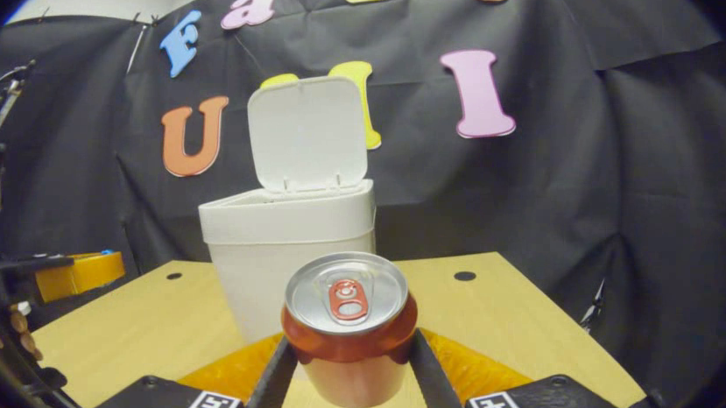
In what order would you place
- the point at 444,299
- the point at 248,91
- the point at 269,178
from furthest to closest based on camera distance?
the point at 248,91, the point at 444,299, the point at 269,178

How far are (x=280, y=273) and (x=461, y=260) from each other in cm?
59.4

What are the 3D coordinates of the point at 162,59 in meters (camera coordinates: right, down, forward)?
(-0.876, -0.740, 0.821)

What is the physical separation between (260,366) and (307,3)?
3.634 ft

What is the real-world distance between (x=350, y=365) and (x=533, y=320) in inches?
17.80

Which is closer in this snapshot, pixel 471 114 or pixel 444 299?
pixel 444 299

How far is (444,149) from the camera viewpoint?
707 millimetres

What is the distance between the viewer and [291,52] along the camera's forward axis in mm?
760

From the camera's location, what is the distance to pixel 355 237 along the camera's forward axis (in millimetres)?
269

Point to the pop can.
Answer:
[348,329]

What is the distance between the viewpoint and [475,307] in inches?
18.96

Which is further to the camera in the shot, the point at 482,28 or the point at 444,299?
the point at 482,28

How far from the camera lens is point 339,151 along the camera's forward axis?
438 millimetres

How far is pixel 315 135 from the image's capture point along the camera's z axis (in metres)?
0.44

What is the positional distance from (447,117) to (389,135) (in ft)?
0.56

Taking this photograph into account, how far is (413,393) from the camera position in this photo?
282mm

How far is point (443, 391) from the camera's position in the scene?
0.07 meters

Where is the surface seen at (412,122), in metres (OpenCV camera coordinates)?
(0.136, -0.253, 0.725)
